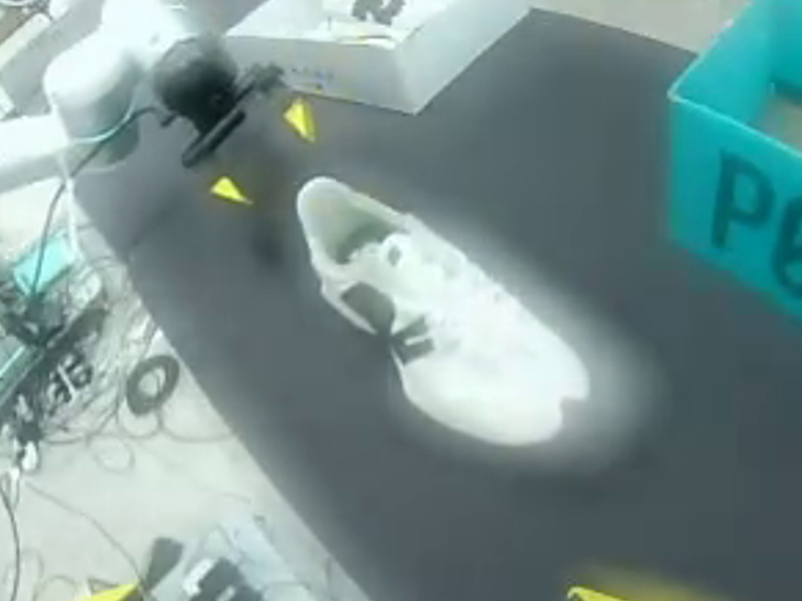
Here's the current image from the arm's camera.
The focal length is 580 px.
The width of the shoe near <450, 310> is 96 mm.
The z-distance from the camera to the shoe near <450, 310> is 417 mm.
